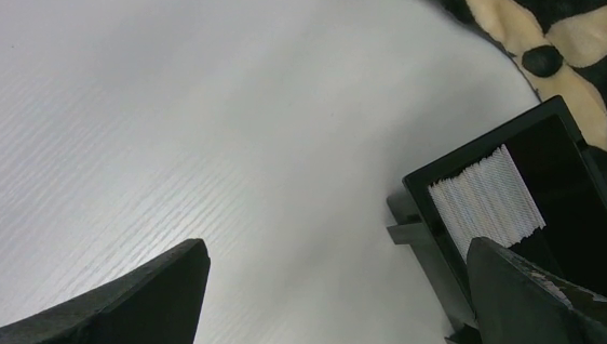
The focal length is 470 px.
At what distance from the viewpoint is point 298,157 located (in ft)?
1.09

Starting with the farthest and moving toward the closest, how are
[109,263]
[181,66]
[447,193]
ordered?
[181,66]
[109,263]
[447,193]

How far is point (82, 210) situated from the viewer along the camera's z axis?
0.31 metres

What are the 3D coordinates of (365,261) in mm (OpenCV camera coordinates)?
(44, 63, 327)

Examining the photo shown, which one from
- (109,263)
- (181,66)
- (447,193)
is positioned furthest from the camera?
(181,66)

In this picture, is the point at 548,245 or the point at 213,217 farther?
the point at 548,245

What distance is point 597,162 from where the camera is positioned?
0.35 meters

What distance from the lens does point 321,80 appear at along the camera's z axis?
344 millimetres

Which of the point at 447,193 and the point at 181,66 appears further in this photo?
the point at 181,66

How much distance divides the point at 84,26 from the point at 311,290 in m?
0.23

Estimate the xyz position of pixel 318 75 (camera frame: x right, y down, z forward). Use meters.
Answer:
(0.011, -0.070, 0.345)

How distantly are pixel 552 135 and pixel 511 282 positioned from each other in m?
0.22

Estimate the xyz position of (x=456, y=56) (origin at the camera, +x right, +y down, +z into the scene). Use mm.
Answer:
(121, -91, 362)

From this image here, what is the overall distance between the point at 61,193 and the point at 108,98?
0.223 feet

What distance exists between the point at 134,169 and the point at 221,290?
98 mm

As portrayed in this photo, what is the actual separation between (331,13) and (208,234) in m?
0.18

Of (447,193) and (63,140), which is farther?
(63,140)

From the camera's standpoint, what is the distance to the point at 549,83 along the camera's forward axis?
0.35 metres

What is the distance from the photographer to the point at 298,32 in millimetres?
348

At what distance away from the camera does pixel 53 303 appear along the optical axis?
29.7 cm

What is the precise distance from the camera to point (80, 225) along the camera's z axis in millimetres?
307

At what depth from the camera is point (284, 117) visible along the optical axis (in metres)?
0.34

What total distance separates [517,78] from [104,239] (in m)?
0.33
